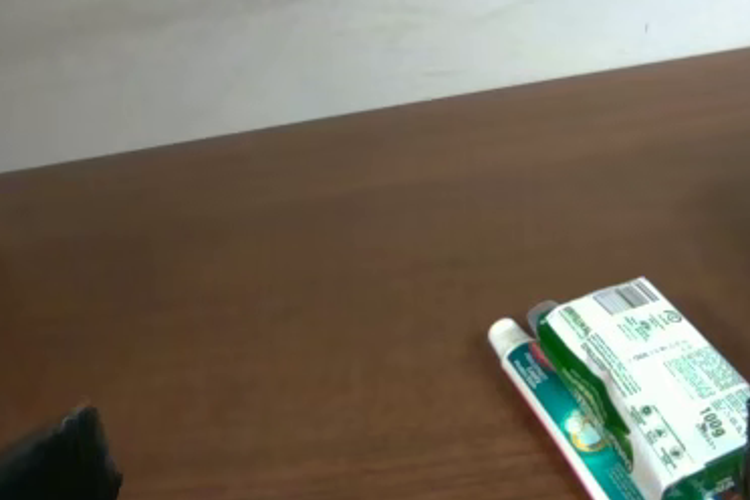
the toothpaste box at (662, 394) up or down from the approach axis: Down.
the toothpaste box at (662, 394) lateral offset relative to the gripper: Right by 8.5 cm.
